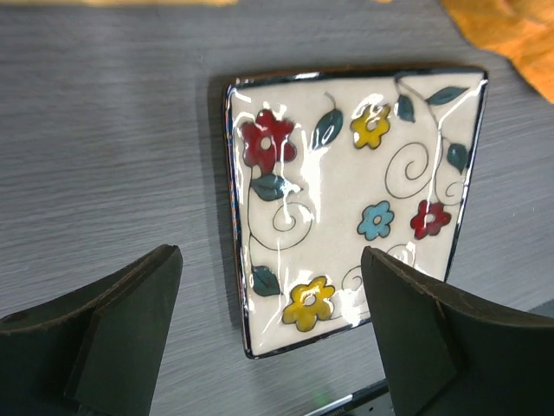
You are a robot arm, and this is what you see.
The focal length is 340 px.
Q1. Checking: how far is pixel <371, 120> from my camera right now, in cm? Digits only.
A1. 23.6

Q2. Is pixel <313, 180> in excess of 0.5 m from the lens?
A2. no

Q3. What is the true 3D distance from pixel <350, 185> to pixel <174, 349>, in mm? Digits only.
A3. 181

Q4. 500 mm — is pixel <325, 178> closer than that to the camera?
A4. yes

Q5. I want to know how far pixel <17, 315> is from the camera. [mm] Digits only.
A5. 72

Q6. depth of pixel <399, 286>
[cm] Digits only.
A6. 10.4

